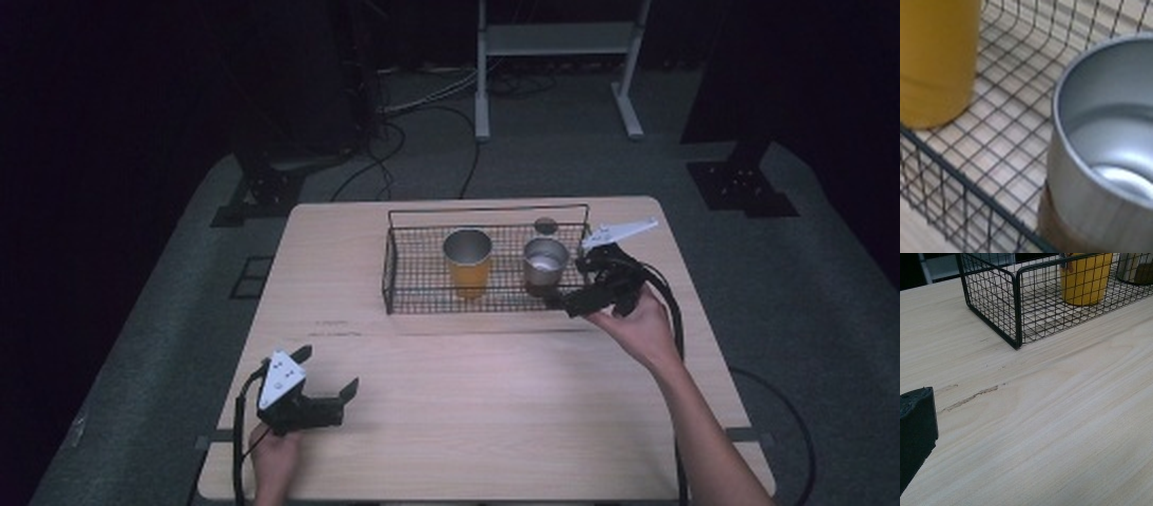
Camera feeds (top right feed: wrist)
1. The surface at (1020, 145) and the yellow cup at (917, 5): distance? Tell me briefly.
Looks like 0.108 meters.
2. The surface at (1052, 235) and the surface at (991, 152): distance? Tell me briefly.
Looks like 0.067 meters.
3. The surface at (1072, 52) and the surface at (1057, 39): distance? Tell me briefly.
Looks like 0.013 meters.
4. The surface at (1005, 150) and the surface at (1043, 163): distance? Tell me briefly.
Looks like 0.022 meters.
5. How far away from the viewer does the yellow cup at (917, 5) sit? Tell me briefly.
Its depth is about 0.201 meters.
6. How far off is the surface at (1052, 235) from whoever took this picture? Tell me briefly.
I'd estimate 0.227 meters.
